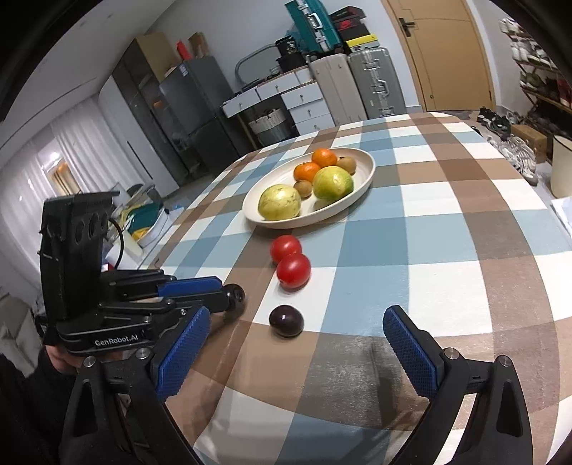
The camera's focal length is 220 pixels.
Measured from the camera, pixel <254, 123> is 184.0 cm away.
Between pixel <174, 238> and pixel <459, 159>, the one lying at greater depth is pixel <174, 238>.
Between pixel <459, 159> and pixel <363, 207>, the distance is 18.3 cm.
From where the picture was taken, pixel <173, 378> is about 6.6 cm away.
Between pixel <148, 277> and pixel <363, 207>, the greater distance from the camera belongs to pixel <363, 207>.
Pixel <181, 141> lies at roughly 232.3 cm from the camera.
